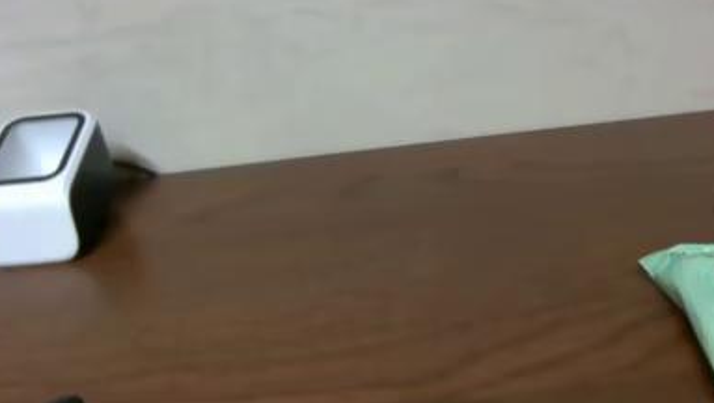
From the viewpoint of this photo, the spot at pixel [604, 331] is 0.34 m away.
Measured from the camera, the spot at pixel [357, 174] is 0.57 m away.
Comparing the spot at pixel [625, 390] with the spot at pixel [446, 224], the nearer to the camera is the spot at pixel [625, 390].
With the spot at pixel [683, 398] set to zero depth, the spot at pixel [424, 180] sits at 0.25 m.
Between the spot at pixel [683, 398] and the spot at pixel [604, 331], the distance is 0.06 m.
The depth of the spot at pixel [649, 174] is 0.50 m.
